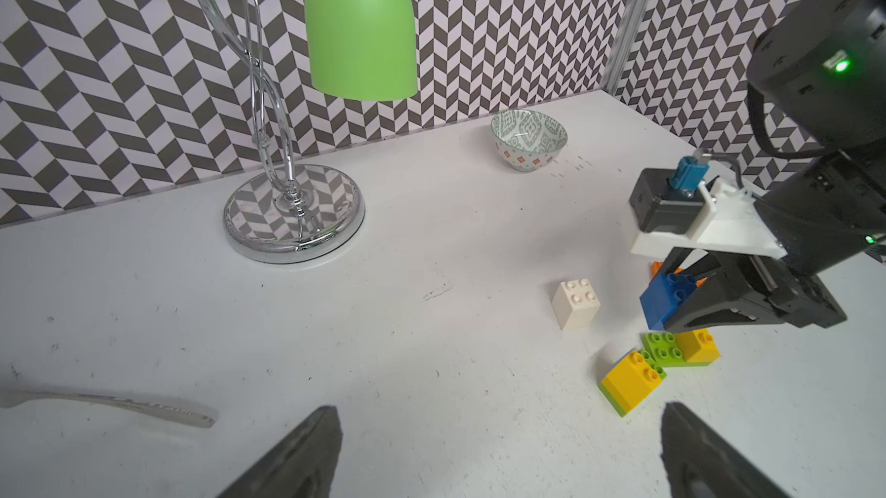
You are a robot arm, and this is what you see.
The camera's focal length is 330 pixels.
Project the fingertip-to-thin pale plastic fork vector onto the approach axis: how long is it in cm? 9.4
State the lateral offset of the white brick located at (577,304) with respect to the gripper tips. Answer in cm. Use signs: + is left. -9.3
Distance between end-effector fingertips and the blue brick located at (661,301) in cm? 24.9
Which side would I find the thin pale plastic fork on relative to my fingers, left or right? left
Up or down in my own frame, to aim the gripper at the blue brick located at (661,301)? down
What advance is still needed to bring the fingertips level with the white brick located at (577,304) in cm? 18.8
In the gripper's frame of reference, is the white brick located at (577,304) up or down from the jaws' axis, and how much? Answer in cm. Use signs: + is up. -12.3
